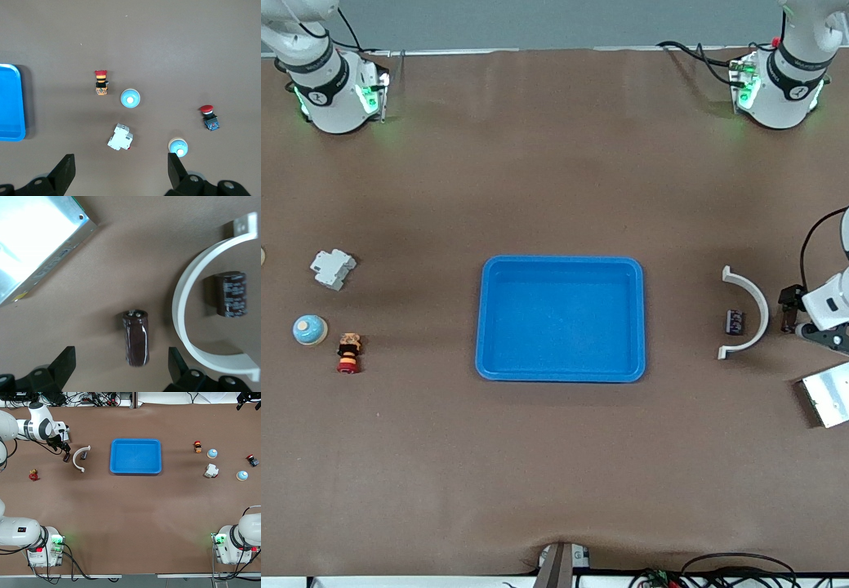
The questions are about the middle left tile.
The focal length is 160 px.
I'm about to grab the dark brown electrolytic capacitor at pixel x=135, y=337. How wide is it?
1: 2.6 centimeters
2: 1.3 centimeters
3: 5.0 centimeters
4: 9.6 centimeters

1: 2.6 centimeters

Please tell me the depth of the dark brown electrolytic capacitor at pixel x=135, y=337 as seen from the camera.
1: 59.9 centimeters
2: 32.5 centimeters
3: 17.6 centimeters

3: 17.6 centimeters

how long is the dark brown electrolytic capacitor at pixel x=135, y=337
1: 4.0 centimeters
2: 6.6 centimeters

2: 6.6 centimeters

